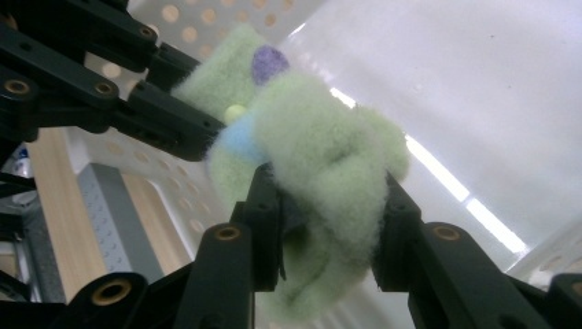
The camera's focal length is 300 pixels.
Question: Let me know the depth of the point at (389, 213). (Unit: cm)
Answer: 7.5 centimeters

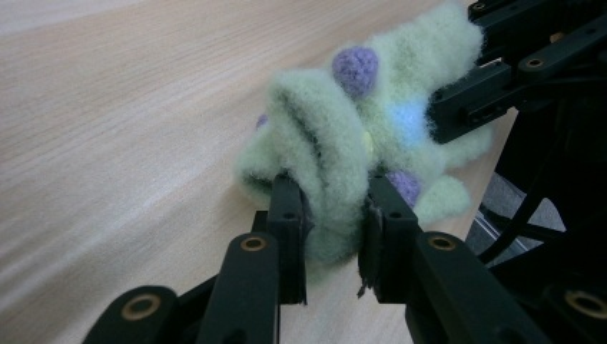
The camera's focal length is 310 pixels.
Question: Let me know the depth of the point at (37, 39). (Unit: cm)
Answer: 11.3 centimeters

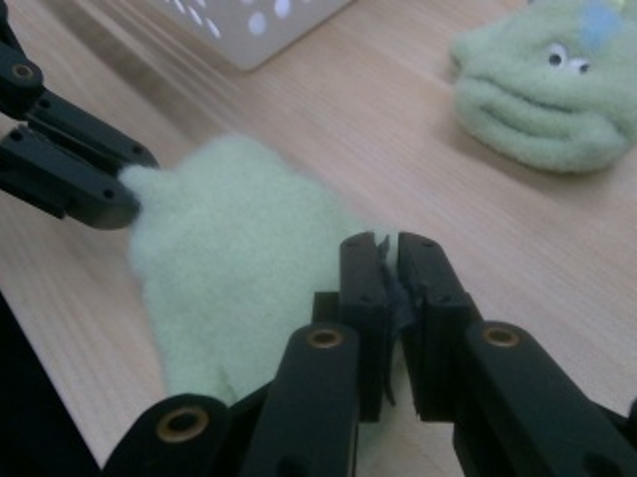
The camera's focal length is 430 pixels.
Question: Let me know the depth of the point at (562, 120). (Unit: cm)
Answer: 14.6 centimeters

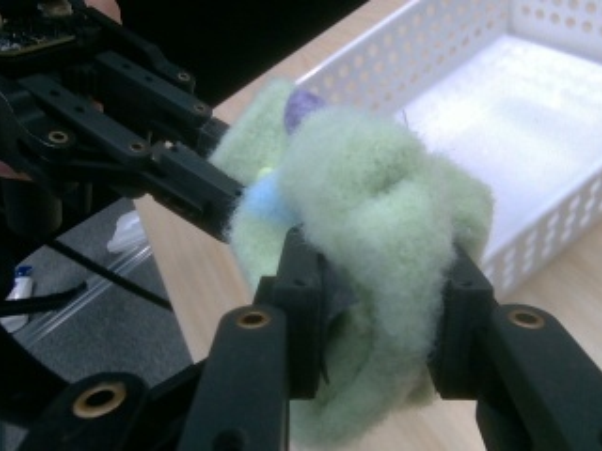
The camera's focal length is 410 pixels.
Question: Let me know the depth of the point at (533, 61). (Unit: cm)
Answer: 34.2 centimeters

